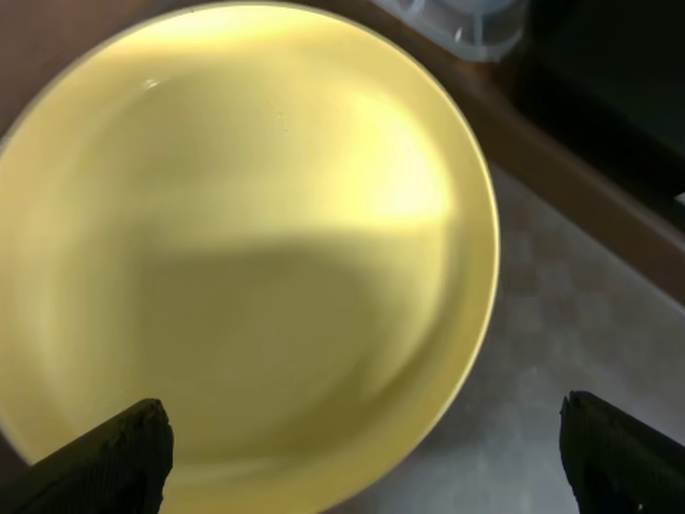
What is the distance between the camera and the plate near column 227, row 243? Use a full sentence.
The plate near column 227, row 243 lies at roughly 7.1 inches from the camera.
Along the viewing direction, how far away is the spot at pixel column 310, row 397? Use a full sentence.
The distance from the camera to the spot at pixel column 310, row 397 comes out to 6.5 inches.
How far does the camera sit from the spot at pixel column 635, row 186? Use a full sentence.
Along the camera's viewing axis, the spot at pixel column 635, row 186 is 6.3 inches out.
